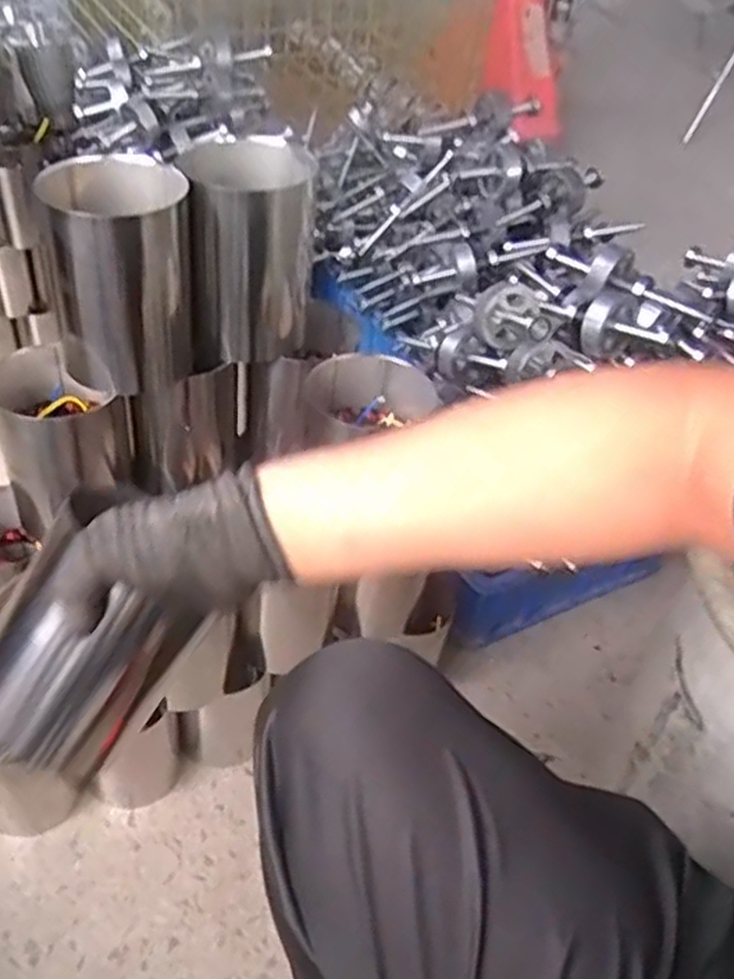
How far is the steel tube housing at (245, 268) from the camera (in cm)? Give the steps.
Edge pixels: (242, 137), (264, 363)
Physical span ≈ 21.5 cm
Span in pixels = √((264 - 242)² + (363 - 137)²) = 227 px
Focal length ≈ 810 px
Depth = focal length × physical span / span in pixels = 810 × 21.5 / 227 = 76.7 cm
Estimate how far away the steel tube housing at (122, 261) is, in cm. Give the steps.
Edge pixels: (113, 155), (119, 395)
Physical span ≈ 21.4 cm
Span in pixels = √((119 - 113)² + (395 - 155)²) = 240 px
Depth = focal length × physical span / span in pixels = 810 × 21.4 / 240 = 72.2 cm
